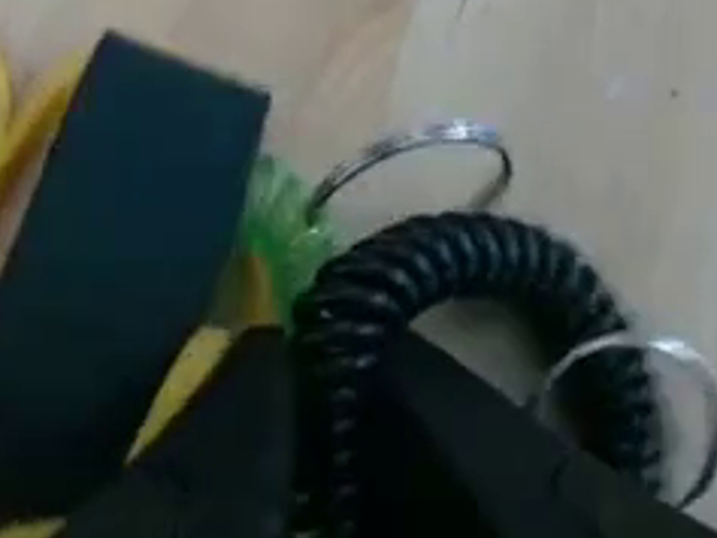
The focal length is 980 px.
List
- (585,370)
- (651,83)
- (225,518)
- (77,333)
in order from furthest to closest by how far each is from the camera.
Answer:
1. (651,83)
2. (585,370)
3. (77,333)
4. (225,518)

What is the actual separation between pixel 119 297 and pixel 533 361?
5.2 centimetres

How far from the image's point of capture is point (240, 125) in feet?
0.347

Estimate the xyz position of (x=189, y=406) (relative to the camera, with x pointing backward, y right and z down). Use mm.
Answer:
(-85, -15, 12)

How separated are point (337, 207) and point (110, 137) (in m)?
0.036

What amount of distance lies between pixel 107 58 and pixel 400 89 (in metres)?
0.044

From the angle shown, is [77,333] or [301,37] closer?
[77,333]

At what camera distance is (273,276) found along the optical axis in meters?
0.114

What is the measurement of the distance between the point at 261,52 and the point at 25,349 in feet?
0.182

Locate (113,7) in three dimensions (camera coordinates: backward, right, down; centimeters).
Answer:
(-13.1, -3.4, -3.6)

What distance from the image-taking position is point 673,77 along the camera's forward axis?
0.140m

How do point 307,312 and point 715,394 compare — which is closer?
point 307,312

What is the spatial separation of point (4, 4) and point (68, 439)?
65mm

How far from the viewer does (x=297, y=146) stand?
5.15 inches

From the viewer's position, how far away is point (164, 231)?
0.102 metres

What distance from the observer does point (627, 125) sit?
0.138m

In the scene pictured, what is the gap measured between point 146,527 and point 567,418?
68mm

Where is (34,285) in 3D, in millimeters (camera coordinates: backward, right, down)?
(-99, -33, 2)

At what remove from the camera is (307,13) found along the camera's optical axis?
13.5cm

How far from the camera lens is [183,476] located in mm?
72

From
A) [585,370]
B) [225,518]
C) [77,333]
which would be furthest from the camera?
[585,370]

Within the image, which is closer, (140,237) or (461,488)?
(461,488)

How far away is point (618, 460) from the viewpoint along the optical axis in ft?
0.384
